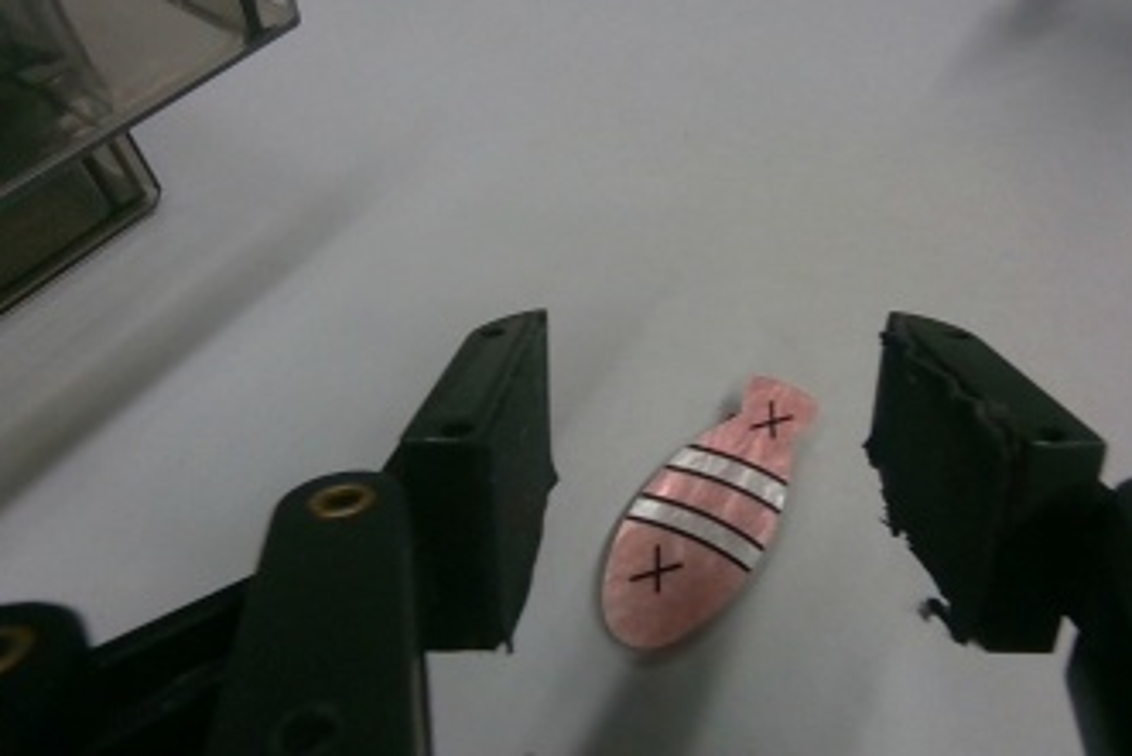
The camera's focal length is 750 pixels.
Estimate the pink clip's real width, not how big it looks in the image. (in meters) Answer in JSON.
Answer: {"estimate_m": 0.025}
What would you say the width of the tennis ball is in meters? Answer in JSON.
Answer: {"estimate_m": null}
